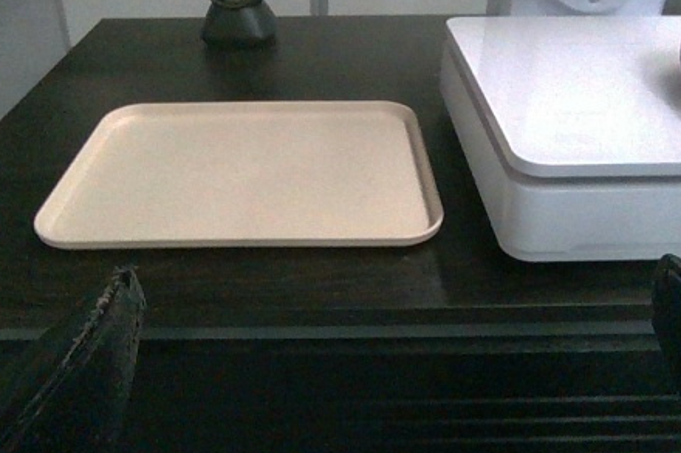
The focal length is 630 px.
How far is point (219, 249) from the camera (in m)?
0.453
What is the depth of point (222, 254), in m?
0.449
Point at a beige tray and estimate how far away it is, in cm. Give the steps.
Location: (277, 172)
Edges: (62, 176), (430, 172)
Size in pixels = sqrt((430 - 62)^2 + (176 - 172)^2) = 368 px
Physical size ≈ 30.4 cm
Distance from the camera = focal length * physical size / size in pixels = 630 * 30.4 / 368 = 52.0 cm
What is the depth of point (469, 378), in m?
0.411
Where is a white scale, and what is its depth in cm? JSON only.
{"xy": [593, 195], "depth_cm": 38.5}
